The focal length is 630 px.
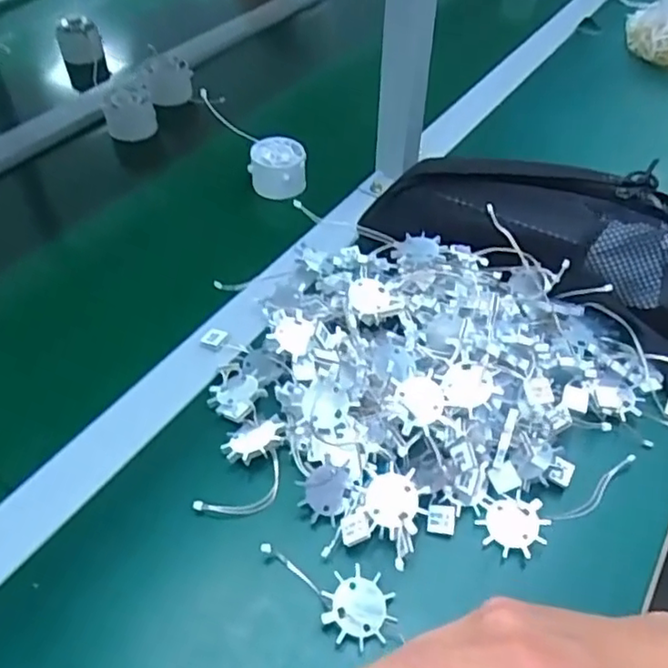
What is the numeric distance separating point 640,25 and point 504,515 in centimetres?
69.5

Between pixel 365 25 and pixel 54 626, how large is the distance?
855mm

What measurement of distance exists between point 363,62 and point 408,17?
38.4 cm

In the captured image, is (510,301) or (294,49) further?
(294,49)

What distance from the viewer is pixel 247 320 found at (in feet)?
1.541

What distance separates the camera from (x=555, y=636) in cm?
26.6

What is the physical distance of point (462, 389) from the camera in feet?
1.275

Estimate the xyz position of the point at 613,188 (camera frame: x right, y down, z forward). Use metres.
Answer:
(0.210, -0.109, 0.473)

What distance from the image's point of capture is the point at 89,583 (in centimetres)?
35.6

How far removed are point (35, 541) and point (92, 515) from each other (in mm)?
46

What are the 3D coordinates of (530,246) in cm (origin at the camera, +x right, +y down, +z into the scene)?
(14.7, -6.6, 47.3)

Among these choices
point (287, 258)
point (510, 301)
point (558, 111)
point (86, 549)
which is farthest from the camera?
point (558, 111)

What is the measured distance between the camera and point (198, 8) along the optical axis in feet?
3.438

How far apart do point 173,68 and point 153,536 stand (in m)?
0.525

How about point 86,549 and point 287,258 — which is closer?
point 86,549

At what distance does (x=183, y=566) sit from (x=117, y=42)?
964 mm

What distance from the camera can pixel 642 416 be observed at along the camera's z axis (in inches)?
16.71

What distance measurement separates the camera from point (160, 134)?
670mm

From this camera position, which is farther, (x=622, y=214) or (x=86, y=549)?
(x=622, y=214)

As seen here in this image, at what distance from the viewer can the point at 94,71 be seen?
2.471ft

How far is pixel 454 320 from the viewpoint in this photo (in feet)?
1.386

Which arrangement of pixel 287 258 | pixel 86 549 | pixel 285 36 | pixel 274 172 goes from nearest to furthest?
1. pixel 86 549
2. pixel 287 258
3. pixel 274 172
4. pixel 285 36

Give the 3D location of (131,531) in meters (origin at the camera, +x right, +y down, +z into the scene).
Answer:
(-0.118, 0.115, 0.368)
